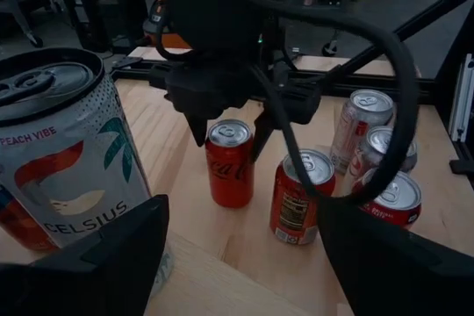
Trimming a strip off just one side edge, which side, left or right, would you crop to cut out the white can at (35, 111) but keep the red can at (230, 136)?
left

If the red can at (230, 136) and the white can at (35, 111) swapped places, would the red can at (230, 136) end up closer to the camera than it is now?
yes

